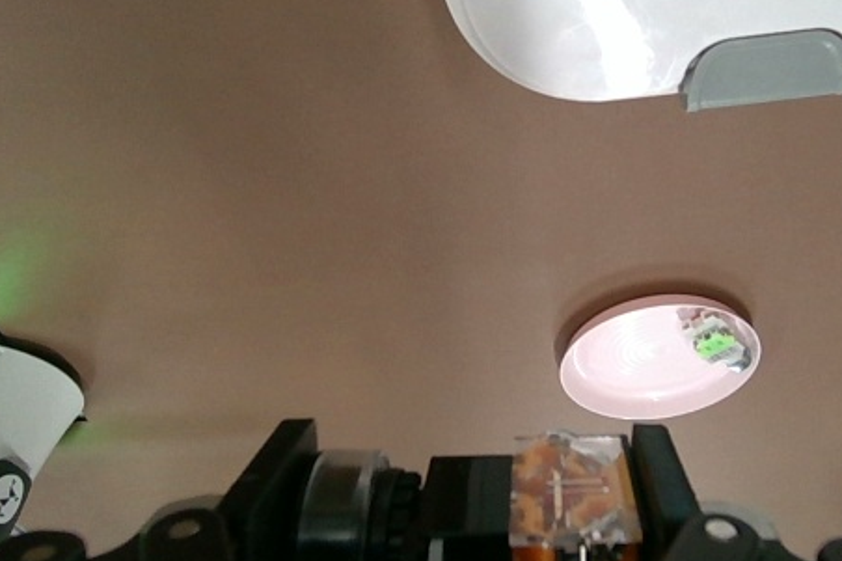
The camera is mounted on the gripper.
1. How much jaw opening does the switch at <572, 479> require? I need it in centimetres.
2 cm.
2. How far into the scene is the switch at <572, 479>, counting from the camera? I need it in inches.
5 in.
